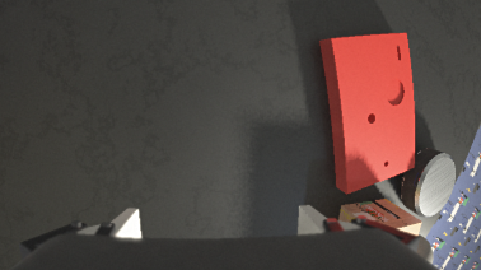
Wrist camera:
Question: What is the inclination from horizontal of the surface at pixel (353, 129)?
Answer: Roughly 0 deg.

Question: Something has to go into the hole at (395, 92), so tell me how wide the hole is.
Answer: Roughly 2.8 centimeters.

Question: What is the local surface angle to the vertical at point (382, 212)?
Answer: Roughly 0 deg.

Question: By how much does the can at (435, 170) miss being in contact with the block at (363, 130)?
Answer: Roughly 0.6 centimeters.

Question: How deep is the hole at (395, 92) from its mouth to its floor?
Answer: Roughly 0.3 centimeters.

